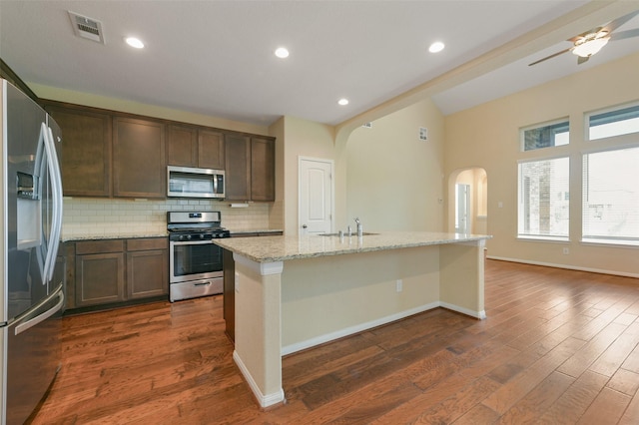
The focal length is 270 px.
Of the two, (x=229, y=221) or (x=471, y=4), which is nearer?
(x=471, y=4)

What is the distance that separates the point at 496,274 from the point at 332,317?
4009mm

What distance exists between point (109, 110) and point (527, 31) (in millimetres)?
4693

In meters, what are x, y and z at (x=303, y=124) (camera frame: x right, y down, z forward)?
(-0.28, -1.52, 4.69)

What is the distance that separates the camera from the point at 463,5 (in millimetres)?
2090

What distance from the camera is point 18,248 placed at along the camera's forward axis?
143cm

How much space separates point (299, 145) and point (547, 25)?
3.30 metres

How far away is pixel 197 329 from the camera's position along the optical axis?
276 cm

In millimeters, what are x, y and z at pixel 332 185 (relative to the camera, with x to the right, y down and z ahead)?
(248, -505, 5008)

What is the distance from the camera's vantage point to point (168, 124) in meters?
3.88

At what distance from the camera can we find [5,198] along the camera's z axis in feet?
4.42

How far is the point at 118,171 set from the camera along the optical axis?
3.57m

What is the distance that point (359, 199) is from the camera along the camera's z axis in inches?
237

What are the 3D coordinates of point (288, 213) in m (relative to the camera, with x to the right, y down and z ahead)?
(-0.52, 0.02, 4.54)

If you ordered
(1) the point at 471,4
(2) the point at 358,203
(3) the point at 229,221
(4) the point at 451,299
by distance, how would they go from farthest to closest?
(2) the point at 358,203 > (3) the point at 229,221 > (4) the point at 451,299 > (1) the point at 471,4

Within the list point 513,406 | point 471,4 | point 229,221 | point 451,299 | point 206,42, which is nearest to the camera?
point 513,406

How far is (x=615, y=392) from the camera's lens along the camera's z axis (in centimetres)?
175

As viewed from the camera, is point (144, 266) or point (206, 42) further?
point (144, 266)

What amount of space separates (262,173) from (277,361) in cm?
345

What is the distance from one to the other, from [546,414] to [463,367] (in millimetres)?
528

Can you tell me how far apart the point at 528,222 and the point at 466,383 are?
571 centimetres

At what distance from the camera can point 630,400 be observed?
1672 millimetres

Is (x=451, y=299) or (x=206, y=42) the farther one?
(x=451, y=299)
